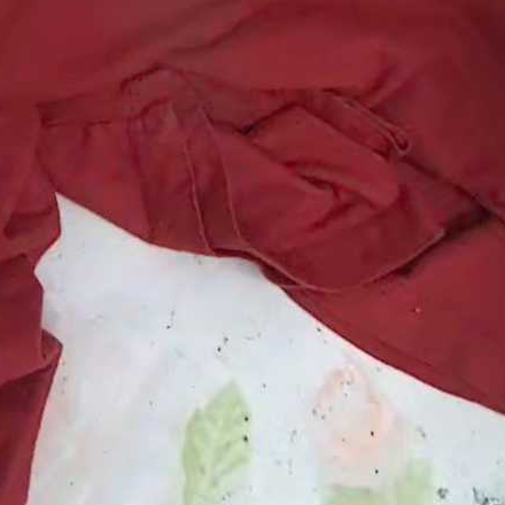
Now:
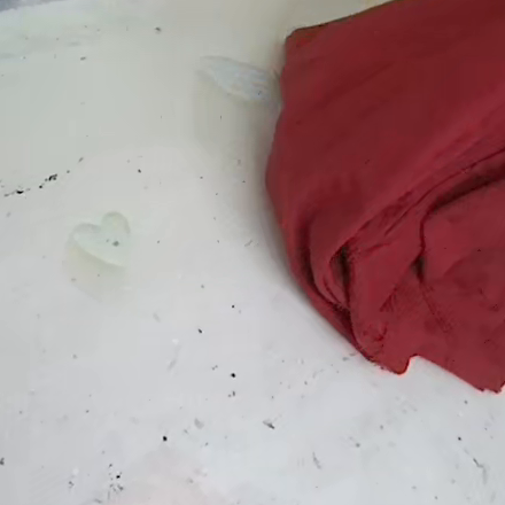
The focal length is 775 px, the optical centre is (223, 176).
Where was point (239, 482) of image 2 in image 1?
[101, 295]
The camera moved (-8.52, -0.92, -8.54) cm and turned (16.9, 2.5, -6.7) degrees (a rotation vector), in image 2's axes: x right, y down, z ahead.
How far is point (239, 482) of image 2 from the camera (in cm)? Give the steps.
Same point in image 1: (101, 295)
Lens distortion: small, but non-square pixels can throw off triangulation
Depth by eye ≈ 38.8 cm
